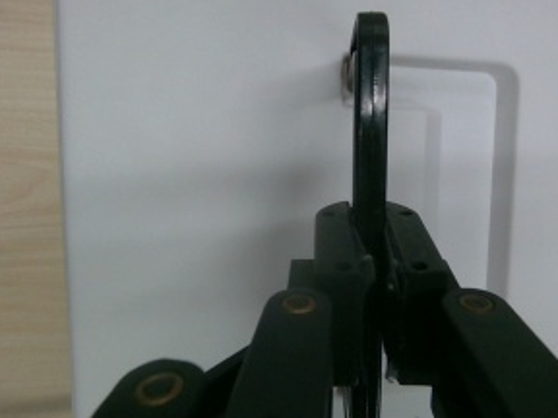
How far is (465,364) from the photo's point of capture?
60 millimetres

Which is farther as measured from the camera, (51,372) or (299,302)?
(51,372)

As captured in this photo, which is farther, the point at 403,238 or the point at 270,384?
the point at 403,238

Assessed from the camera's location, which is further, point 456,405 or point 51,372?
point 51,372

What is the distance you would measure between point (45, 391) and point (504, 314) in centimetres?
32.7

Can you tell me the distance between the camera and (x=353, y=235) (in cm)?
9.2

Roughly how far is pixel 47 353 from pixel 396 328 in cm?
29.4

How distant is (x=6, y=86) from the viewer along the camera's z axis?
279 millimetres

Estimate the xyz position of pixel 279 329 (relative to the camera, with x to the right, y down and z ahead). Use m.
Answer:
(0.000, 0.019, 0.066)

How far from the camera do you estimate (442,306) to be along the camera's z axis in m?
0.071

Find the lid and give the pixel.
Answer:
(204,173)

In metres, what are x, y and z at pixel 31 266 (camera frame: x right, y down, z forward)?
(-0.161, 0.038, 0.293)

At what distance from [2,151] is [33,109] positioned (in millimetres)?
33

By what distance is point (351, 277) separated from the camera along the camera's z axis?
77mm

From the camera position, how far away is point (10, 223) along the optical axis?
28.9cm

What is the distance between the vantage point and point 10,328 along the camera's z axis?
0.298 meters

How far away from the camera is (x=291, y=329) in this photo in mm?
66
